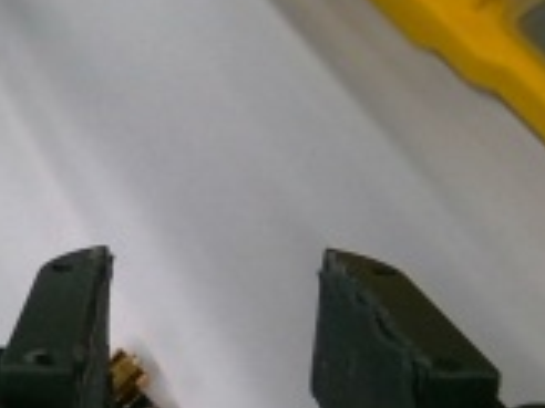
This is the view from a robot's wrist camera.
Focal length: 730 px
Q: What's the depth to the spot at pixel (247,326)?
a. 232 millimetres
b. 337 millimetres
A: a.
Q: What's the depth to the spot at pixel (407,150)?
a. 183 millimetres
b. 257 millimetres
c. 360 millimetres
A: b.
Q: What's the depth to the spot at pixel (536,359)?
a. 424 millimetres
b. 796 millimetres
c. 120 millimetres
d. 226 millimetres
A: d.
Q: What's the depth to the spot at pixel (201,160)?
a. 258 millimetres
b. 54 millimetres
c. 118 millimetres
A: a.
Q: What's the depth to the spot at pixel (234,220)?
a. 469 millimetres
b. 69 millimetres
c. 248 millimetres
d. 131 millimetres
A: c.
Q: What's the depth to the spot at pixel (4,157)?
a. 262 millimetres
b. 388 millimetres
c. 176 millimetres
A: a.
